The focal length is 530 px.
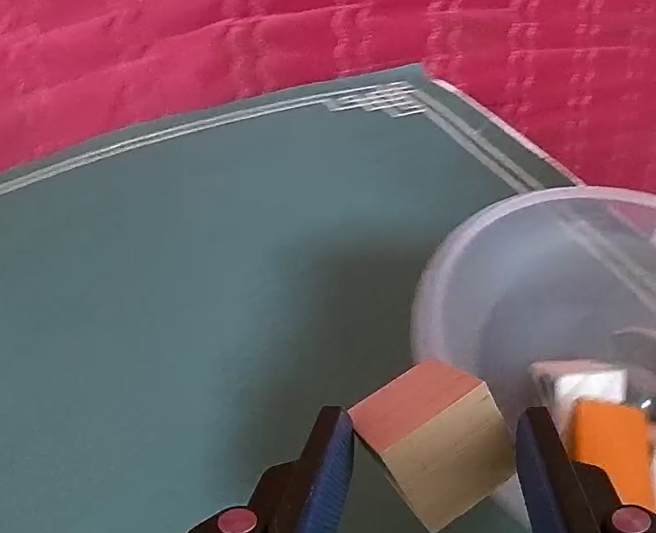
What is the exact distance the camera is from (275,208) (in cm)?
33.6

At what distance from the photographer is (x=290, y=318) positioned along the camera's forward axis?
0.264 m

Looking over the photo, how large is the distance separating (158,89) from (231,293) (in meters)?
0.252

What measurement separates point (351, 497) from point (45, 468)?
0.461 ft

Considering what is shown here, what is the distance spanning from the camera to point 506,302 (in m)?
0.251

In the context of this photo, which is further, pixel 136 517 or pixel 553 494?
pixel 136 517

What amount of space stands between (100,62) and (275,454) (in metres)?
0.365

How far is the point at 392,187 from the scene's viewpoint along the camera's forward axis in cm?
34.7

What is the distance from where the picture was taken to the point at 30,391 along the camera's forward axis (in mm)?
237

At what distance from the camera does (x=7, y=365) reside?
251mm

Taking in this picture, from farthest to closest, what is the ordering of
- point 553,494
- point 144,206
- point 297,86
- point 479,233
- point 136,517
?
point 297,86
point 144,206
point 479,233
point 136,517
point 553,494

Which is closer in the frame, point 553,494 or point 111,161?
point 553,494

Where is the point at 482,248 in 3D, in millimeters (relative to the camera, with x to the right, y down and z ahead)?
(75, -9, 250)

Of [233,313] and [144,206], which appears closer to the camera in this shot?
[233,313]

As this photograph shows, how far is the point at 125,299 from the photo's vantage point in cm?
28.2

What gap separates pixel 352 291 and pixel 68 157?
300 millimetres

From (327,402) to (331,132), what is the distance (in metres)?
0.249

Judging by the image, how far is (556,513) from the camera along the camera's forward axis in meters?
0.076

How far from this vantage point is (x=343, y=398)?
22.5 centimetres

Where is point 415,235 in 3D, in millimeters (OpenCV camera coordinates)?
(51, -18, 307)

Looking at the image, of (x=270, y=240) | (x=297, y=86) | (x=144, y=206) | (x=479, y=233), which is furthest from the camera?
(x=297, y=86)

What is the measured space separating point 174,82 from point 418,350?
355 millimetres

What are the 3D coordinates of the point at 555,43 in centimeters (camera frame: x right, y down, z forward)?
(25.2, -26.4, 53.2)
